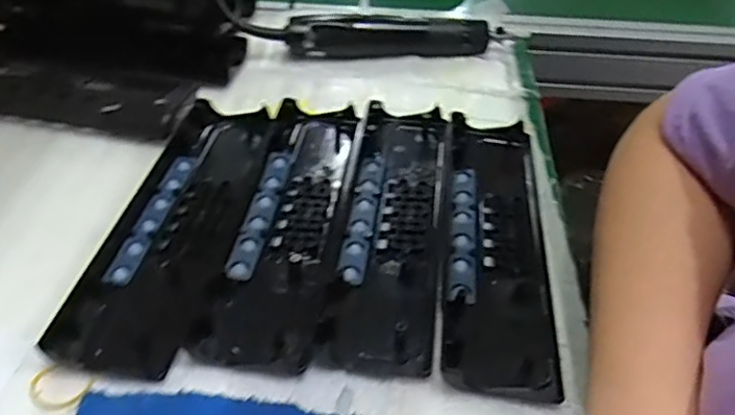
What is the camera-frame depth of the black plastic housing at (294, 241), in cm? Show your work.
Edges: (289, 99), (222, 364)
Actual span across the line of sight ≈ 19.0 cm
Span in the image = sqrt((289 - 222)^2 + (364 - 99)^2) = 273 px
Focal length ≈ 620 px
Depth = focal length * actual span / span in the image = 620 * 19.0 / 273 = 43.2 cm
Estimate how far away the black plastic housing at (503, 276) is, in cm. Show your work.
Edges: (503, 128), (501, 396)
Actual span across the line of sight ≈ 18.2 cm
Span in the image = sqrt((503 - 501)^2 + (396 - 128)^2) = 268 px
Depth = focal length * actual span / span in the image = 620 * 18.2 / 268 = 42.1 cm
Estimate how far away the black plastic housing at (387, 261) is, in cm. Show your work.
Edges: (378, 104), (359, 373)
Actual span across the line of sight ≈ 18.6 cm
Span in the image = sqrt((378 - 359)^2 + (373 - 104)^2) = 270 px
Depth = focal length * actual span / span in the image = 620 * 18.6 / 270 = 42.7 cm
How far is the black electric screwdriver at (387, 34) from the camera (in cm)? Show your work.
Edges: (285, 37), (490, 37)
Actual span across the line of sight ≈ 20.0 cm
Span in the image = 490 - 285 = 205 px
Depth = focal length * actual span / span in the image = 620 * 20.0 / 205 = 60.5 cm
